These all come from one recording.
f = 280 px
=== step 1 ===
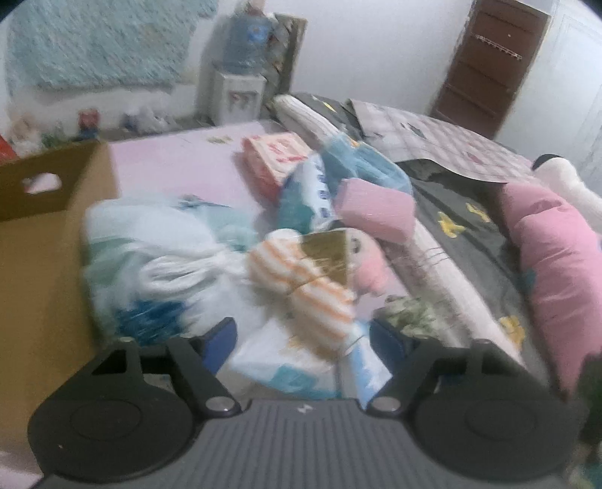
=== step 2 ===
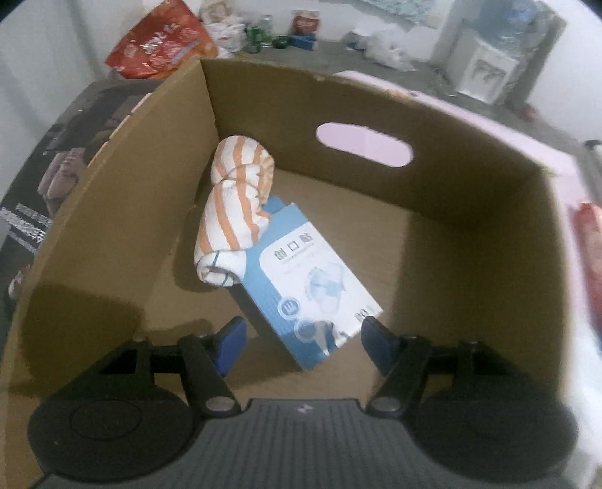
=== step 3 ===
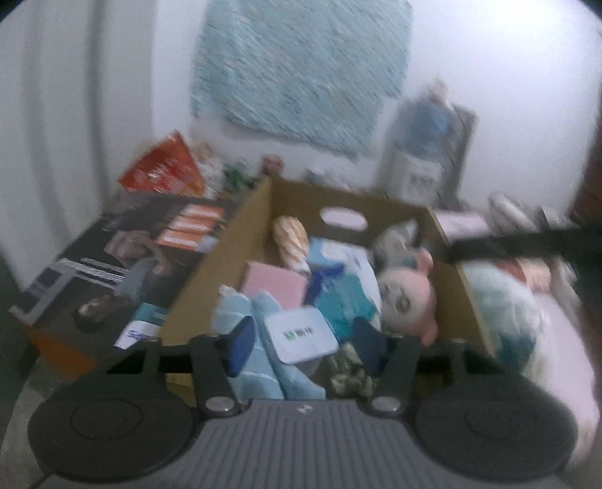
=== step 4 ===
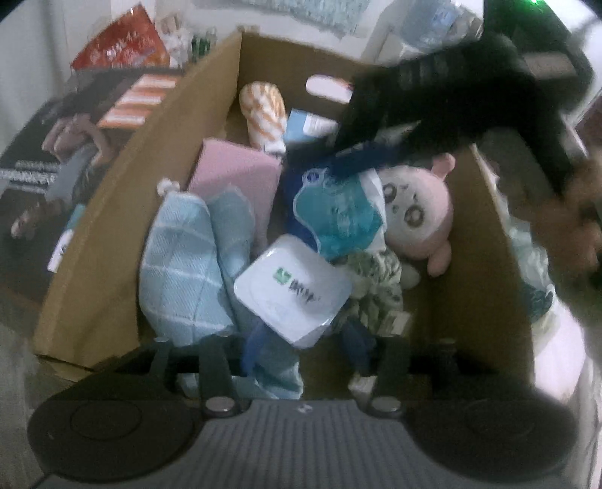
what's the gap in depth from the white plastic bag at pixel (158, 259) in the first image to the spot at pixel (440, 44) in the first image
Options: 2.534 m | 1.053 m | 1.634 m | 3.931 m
1.634 m
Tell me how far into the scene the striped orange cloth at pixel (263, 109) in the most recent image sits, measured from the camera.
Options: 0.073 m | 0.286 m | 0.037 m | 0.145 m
0.286 m
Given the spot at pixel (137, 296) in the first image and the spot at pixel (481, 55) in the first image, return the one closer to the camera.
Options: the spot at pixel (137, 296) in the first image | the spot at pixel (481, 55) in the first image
the spot at pixel (137, 296) in the first image
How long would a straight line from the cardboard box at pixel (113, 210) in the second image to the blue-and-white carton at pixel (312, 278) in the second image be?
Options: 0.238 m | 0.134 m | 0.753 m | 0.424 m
0.134 m
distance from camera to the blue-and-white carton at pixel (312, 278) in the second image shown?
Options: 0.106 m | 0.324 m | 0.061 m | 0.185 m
0.185 m
